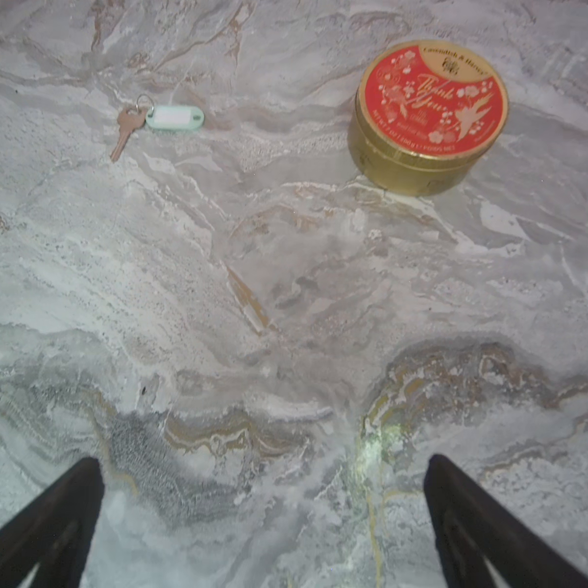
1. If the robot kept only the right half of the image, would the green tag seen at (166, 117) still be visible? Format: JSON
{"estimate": "no"}
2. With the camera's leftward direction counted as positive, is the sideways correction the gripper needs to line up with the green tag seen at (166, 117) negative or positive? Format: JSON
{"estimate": "positive"}
